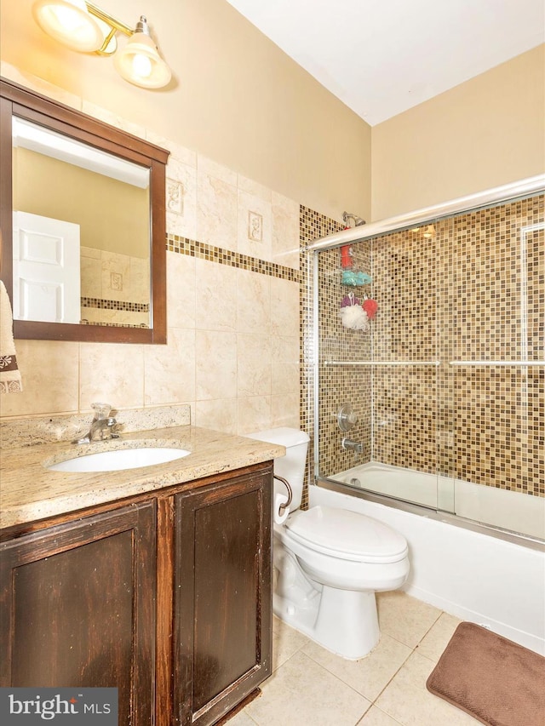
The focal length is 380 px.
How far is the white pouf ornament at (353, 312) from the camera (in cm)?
242.2
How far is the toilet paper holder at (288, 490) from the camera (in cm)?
137.2
